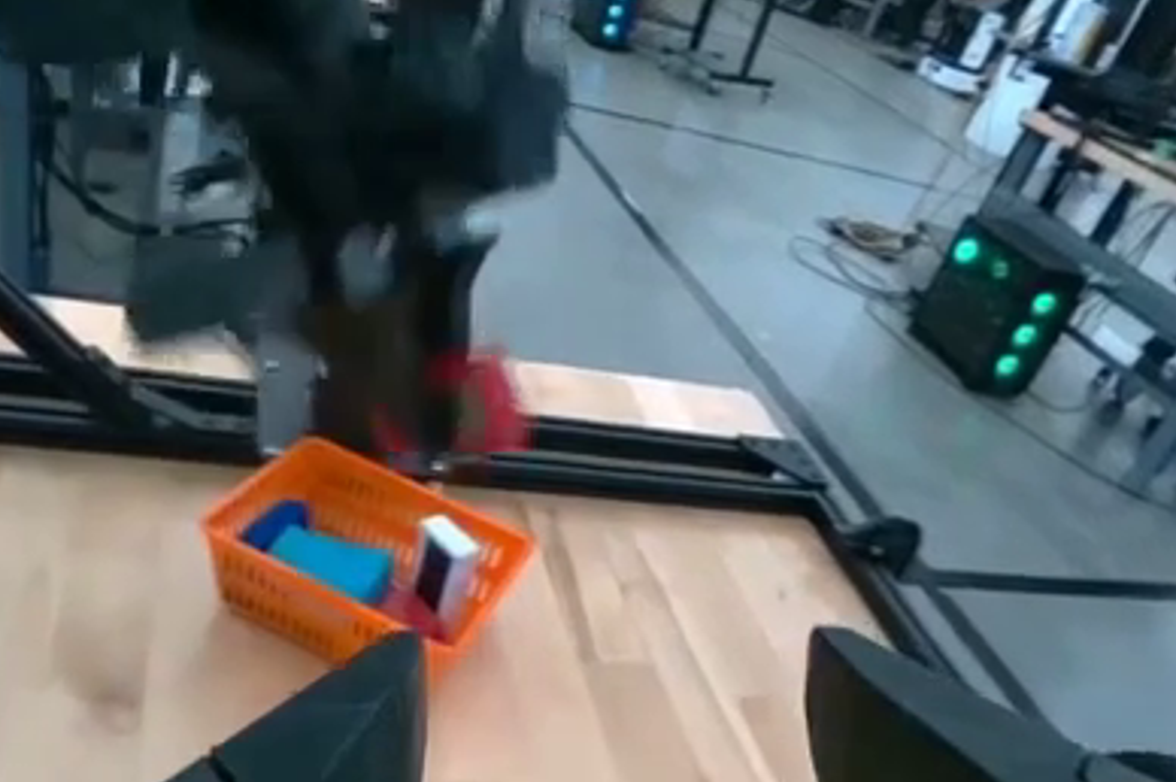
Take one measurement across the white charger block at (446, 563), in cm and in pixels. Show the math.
Actual size: about 5.1 cm
Edge pixels: (439, 615), (452, 522)
Size in pixels = sqrt((452 - 439)^2 + (615 - 522)^2) = 94 px
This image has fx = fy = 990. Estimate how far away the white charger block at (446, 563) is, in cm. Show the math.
Distance = focal length * actual size / size in pixels = 990 * 5.1 / 94 = 53.7 cm
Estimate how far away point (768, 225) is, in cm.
424.3
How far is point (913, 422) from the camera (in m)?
3.100
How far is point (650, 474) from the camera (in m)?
0.736
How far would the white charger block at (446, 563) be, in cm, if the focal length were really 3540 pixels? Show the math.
Distance = focal length * actual size / size in pixels = 3540 * 5.1 / 94 = 192.1 cm
